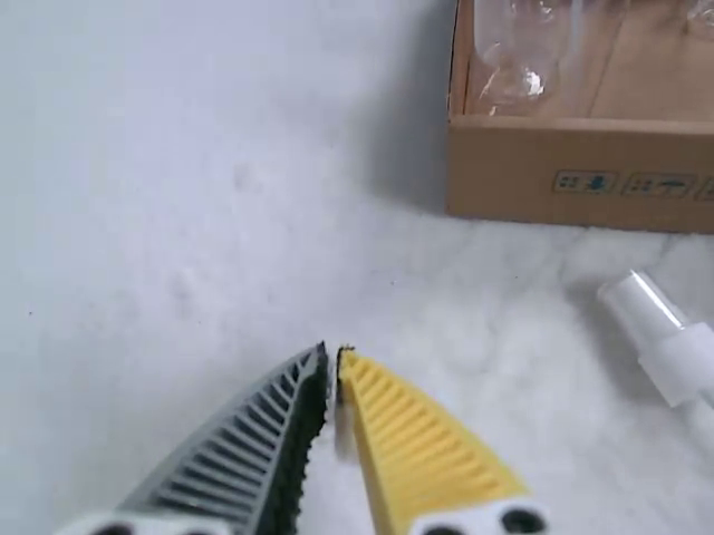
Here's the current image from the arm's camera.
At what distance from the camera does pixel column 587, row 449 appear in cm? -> 15.0
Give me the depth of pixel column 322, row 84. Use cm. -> 23.3
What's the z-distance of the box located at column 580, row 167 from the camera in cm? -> 15.0
